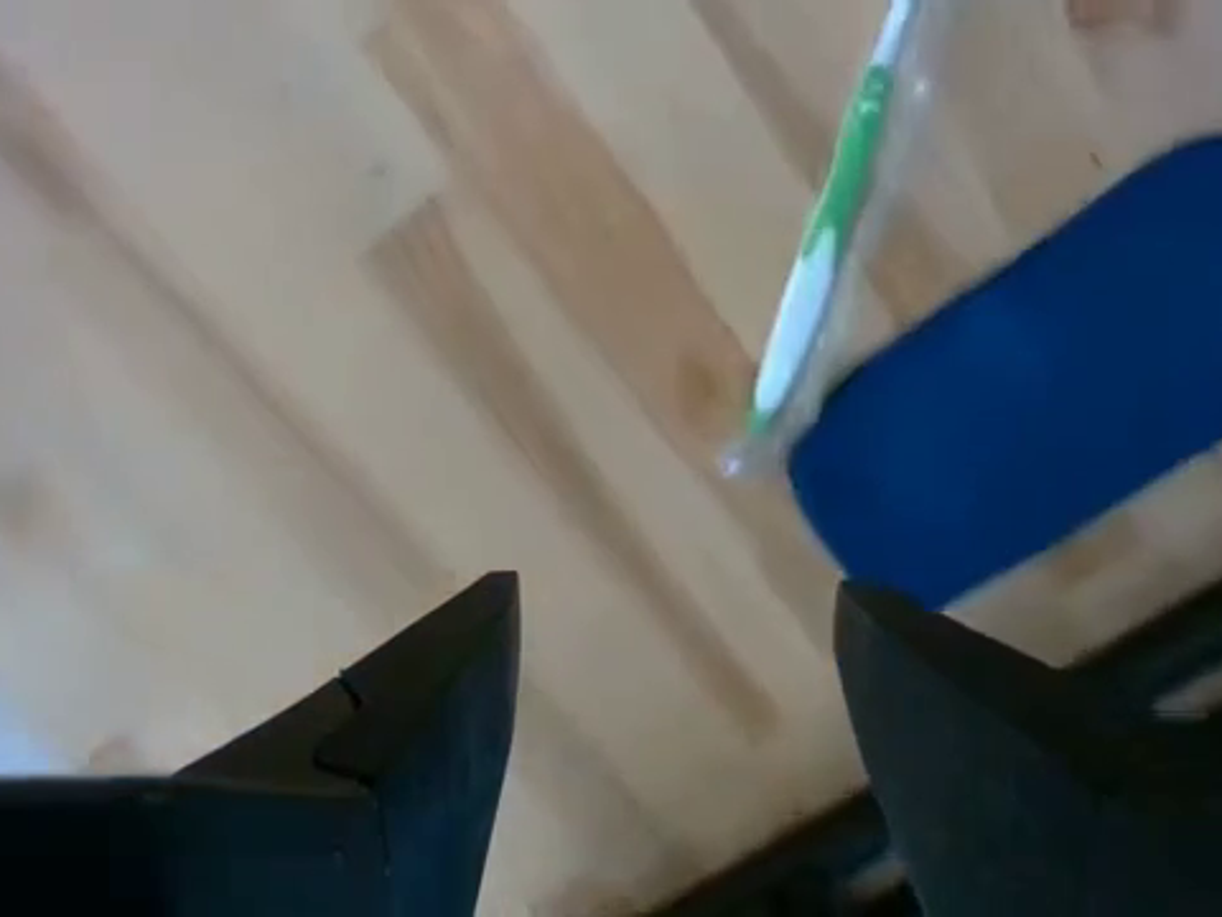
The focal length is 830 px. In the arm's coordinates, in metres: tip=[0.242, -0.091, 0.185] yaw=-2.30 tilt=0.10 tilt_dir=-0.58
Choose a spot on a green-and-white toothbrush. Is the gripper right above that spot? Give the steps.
Green-and-white toothbrush: at (826, 243)
Where the gripper would land: (645, 392)
Gap right in the picture ≈ 0.059 m
Gap up in the picture ≈ 0.050 m
Picture right, in the arm's axes = (cos(yaw), sin(yaw)) = (cos(-2.30), sin(-2.30)) = (-0.666, -0.746)
Picture up, in the arm's axes = (-sin(yaw), cos(yaw)) = (0.746, -0.666)
Move = gap right · picture right + gap up · picture up = 0.059 · (-0.666, -0.746) + 0.050 · (0.746, -0.666) = (-0.002, -0.077) m
New position = tip + move = (0.242, -0.091) + (-0.002, -0.077) = (0.240, -0.168) m
Distance to move = √((-0.002)² + (-0.077)²) = 0.077 m
Lined up (within 0.02 m)? 0.077 ≥ 0.02, so no
